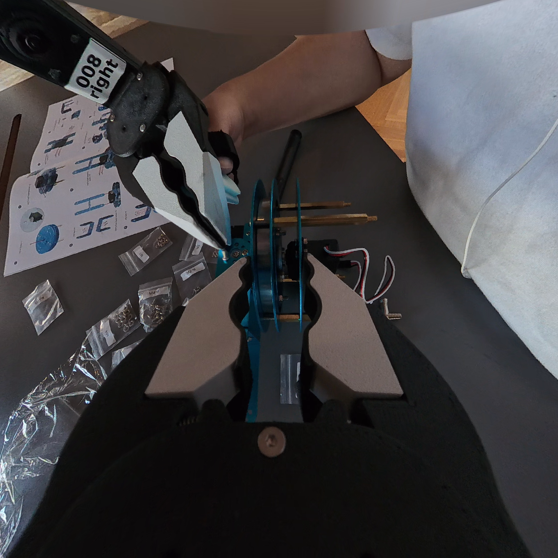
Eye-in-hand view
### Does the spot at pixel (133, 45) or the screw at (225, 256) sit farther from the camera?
spot at pixel (133, 45)

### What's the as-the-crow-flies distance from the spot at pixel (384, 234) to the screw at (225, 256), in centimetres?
17.6

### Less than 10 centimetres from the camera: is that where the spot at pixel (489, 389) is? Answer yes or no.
no

